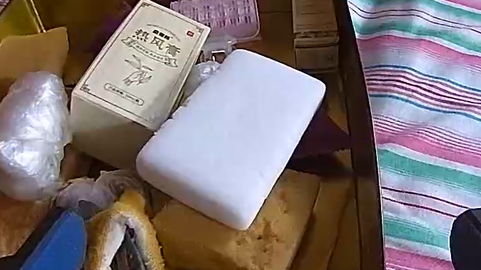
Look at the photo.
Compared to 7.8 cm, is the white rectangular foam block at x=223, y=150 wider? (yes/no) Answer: no
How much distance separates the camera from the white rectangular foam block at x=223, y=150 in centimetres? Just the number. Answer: 19.5
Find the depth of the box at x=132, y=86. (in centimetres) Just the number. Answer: 23.0
